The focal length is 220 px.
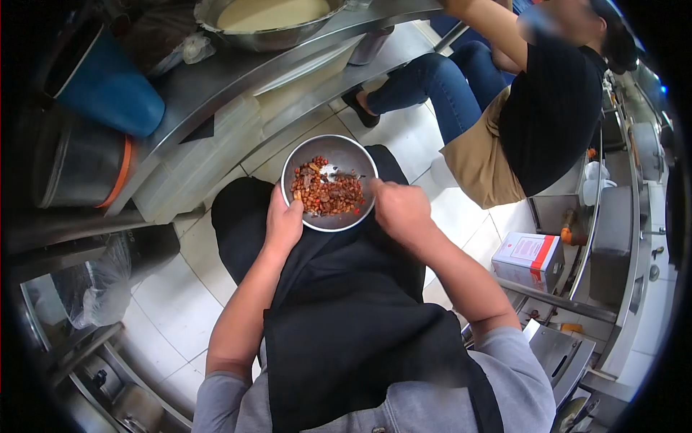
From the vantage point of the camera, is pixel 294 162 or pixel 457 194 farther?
pixel 457 194

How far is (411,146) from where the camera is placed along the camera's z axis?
861mm

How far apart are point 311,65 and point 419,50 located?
58.2 centimetres

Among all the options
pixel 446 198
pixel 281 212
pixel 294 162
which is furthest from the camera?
pixel 446 198

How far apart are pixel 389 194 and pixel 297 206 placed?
16.1 centimetres

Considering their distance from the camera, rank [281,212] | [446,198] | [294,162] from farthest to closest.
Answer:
1. [446,198]
2. [294,162]
3. [281,212]

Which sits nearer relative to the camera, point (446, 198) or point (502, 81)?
point (502, 81)

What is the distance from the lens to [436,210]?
89.8cm

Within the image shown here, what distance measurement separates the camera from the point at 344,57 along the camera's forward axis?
517mm

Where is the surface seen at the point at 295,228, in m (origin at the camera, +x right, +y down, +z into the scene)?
(-0.087, 0.024, 0.375)

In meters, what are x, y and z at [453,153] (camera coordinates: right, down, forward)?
(0.289, -0.165, 0.530)

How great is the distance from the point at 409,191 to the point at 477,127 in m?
0.305

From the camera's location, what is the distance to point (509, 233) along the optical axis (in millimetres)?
1031

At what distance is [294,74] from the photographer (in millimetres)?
363

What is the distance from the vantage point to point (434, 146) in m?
0.883

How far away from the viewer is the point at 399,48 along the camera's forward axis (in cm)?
65.1

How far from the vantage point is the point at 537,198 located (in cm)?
102.4

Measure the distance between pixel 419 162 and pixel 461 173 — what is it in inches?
13.54

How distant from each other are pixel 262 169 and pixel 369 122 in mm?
433

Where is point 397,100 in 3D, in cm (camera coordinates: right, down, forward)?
(14.5, -31.7, 54.8)

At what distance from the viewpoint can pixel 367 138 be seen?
82.7 cm

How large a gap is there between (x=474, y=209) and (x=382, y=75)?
28.58 inches

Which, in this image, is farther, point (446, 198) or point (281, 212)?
point (446, 198)
